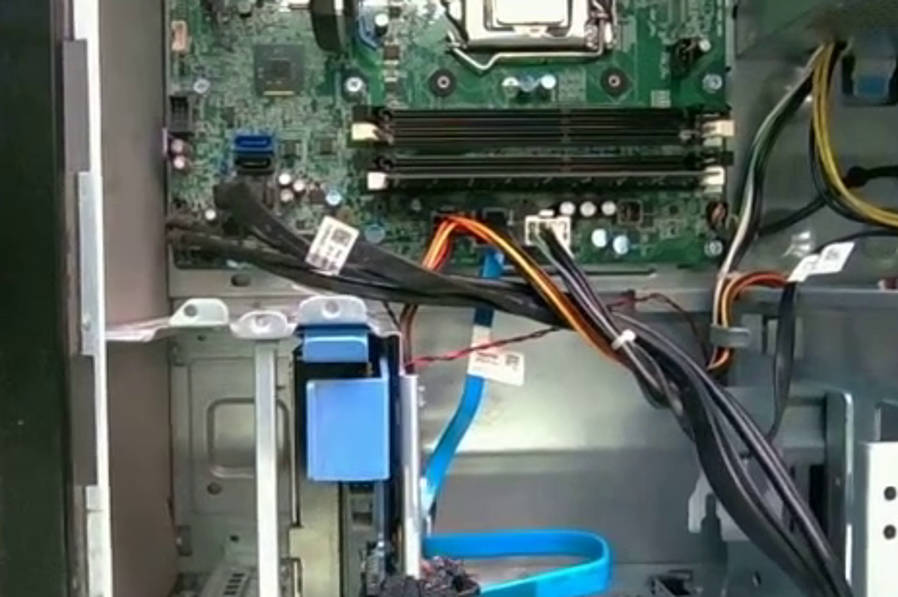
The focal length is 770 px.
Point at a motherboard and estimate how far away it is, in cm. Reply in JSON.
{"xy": [425, 28], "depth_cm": 33.3}
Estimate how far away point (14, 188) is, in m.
0.178
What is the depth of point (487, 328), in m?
0.299
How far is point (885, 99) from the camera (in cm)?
34.6
